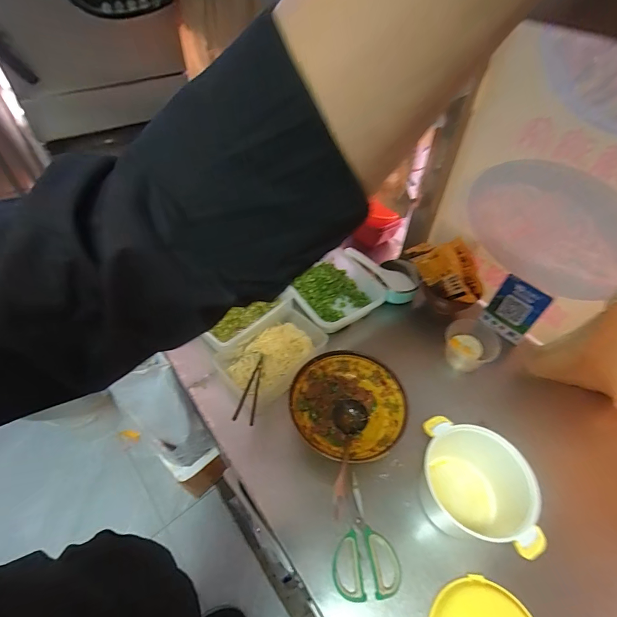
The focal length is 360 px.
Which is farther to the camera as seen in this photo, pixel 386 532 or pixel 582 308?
pixel 582 308

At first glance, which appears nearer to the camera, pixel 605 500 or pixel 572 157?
pixel 572 157

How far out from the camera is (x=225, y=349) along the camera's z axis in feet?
2.581

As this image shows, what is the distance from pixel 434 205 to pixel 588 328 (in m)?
0.455

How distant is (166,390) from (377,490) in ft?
1.886

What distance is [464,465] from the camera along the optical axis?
2.219 ft

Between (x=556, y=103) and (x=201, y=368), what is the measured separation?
0.870 meters

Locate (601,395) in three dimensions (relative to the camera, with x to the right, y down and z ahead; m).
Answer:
(0.652, 0.194, 0.797)

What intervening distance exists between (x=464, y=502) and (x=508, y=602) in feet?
0.464

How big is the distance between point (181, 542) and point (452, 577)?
3.353ft

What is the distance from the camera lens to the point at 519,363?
2.843 feet

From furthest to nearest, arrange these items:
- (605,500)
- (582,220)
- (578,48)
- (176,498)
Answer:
1. (176,498)
2. (605,500)
3. (582,220)
4. (578,48)

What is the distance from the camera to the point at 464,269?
34.60 inches

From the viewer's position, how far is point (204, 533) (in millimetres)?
1261

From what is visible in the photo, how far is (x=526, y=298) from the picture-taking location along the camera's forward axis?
0.843 m

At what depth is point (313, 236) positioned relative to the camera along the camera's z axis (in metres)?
0.156

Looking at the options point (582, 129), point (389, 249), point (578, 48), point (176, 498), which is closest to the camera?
point (578, 48)

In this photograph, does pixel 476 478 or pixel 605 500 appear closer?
pixel 476 478

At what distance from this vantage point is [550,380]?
0.830 m

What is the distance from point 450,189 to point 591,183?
0.299 metres

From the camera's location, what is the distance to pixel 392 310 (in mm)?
1017

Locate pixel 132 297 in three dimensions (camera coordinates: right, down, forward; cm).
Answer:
(-7.7, -0.5, 15.6)

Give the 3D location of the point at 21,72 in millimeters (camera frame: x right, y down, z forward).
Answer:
(-1102, -907, 1373)
